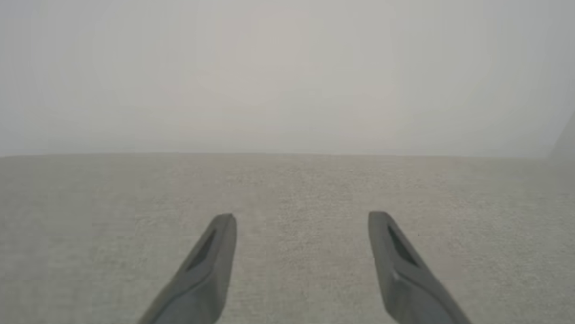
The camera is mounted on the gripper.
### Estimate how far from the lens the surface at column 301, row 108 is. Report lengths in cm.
The depth of the surface at column 301, row 108 is 55.3 cm.

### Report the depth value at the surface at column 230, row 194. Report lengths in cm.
Seen from the camera, the surface at column 230, row 194 lies at a depth of 30.6 cm.

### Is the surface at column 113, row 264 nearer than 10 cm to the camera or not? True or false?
false

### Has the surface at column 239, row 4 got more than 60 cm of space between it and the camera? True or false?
false

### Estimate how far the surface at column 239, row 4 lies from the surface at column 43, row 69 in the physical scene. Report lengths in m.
The 3D distance between the surface at column 43, row 69 and the surface at column 239, row 4 comes to 0.297 m.

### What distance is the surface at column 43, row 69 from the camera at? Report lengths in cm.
The camera sees the surface at column 43, row 69 at a depth of 48.6 cm.

